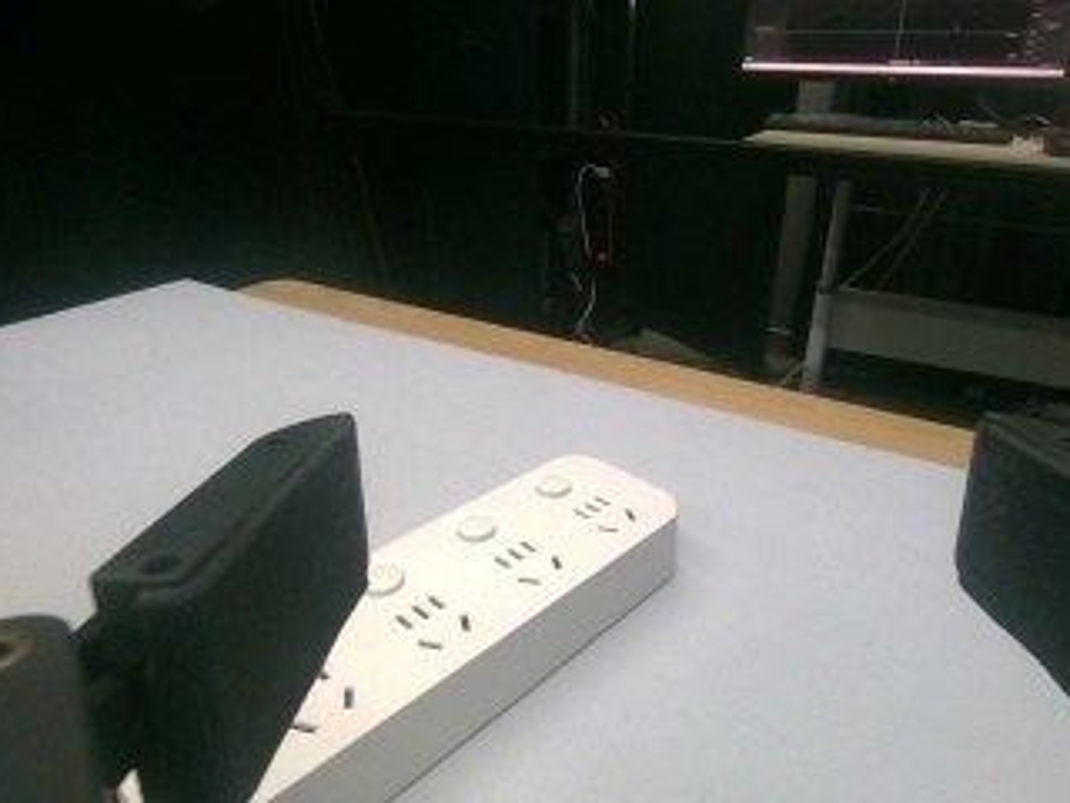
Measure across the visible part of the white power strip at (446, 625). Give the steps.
Actual size ≈ 7.3 cm
Edges: (384, 547), (509, 705)
Size in pixels = √((509 − 384)² + (705 − 547)²) = 201 px
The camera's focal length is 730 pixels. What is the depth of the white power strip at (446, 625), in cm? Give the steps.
Distance = focal length × actual size / size in pixels = 730 × 7.3 / 201 = 26.5 cm
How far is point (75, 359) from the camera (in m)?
0.501
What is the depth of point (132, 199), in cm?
118.5
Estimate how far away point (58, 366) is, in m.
0.488
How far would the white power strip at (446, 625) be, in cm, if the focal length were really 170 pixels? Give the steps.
Distance = focal length × actual size / size in pixels = 170 × 7.3 / 201 = 6.2 cm
